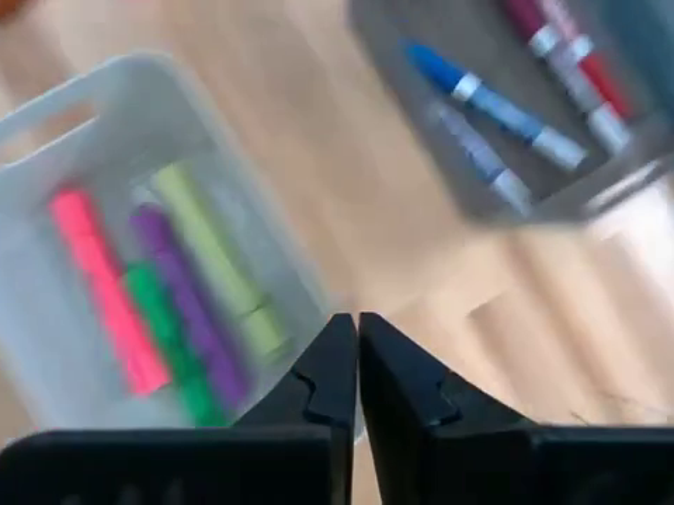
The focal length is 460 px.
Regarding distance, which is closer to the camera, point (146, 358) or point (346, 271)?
point (146, 358)

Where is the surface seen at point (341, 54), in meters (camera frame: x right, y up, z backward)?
(0.003, 0.128, -0.294)

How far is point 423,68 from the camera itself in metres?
0.287

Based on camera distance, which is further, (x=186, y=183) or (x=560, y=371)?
(x=560, y=371)

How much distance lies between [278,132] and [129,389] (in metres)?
0.177

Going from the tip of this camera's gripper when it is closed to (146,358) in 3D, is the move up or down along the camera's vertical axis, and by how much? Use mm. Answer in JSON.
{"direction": "down", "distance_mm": 39}

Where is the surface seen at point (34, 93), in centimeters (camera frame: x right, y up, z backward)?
(-18.7, 9.8, -26.9)

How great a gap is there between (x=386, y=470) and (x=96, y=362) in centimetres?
23.1

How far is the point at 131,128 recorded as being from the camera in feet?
0.768

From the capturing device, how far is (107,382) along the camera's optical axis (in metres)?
0.254

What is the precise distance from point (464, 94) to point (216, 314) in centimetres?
20.2

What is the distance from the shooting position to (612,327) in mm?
294

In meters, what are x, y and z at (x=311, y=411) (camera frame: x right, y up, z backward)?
(-0.004, -0.021, -0.061)

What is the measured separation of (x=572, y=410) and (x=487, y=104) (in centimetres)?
19.7

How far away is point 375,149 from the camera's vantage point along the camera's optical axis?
11.40 inches

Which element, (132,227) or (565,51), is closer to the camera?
(132,227)

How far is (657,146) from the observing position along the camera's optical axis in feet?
0.995

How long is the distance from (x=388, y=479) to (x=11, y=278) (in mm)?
246

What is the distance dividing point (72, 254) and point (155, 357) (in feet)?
0.259

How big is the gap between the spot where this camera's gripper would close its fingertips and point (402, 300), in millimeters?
175

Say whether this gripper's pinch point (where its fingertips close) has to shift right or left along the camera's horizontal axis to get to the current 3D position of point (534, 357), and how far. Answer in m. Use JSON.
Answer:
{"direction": "right", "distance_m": 0.116}

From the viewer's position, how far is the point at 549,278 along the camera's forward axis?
11.52 inches

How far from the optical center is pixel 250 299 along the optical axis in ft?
0.830

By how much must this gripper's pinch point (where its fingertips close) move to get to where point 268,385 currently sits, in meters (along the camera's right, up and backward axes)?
(-0.045, -0.058, -0.153)

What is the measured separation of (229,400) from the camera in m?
0.244
